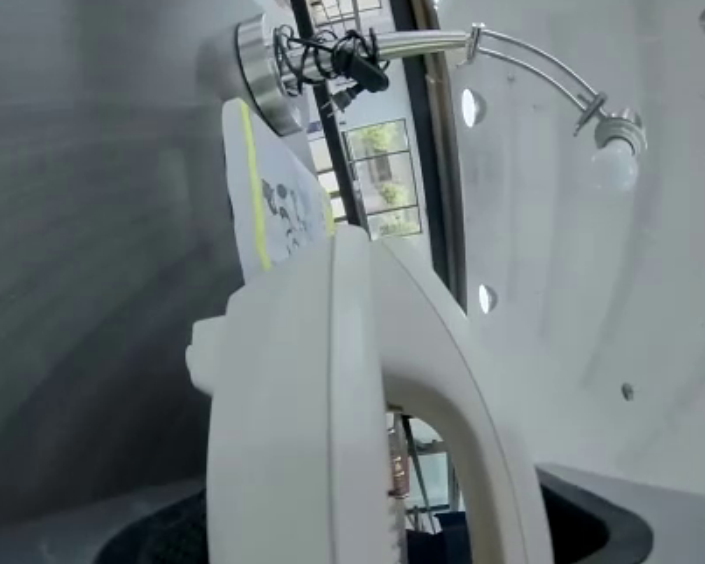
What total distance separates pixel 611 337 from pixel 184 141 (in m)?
4.216

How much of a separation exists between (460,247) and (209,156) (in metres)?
0.551

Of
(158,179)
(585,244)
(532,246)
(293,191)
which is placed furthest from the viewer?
(532,246)

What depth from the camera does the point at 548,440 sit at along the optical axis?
2.857m

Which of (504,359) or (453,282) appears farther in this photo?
(504,359)

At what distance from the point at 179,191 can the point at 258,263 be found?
6.9 cm

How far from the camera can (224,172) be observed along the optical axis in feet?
0.578

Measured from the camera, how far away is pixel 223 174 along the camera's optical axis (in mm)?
174

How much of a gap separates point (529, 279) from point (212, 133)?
18.334ft

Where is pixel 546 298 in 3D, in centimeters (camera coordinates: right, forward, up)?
(342.9, 400.1, -15.9)

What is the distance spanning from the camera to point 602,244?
265.0 cm

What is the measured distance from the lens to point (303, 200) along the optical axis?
297 millimetres

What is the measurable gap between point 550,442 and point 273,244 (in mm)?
4621

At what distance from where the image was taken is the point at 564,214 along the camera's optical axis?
3377 millimetres

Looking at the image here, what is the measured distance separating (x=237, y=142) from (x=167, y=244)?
0.104m

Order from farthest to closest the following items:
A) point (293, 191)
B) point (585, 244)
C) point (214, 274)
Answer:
point (585, 244), point (293, 191), point (214, 274)

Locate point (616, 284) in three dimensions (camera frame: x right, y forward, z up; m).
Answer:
(3.253, 2.413, 0.151)

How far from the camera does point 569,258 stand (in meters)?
3.360

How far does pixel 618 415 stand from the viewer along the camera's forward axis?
7.094ft

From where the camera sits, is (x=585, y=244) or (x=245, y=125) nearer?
(x=245, y=125)

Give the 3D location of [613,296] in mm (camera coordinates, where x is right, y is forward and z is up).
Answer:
(3278, 2469, -10)

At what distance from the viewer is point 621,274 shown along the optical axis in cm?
232.4
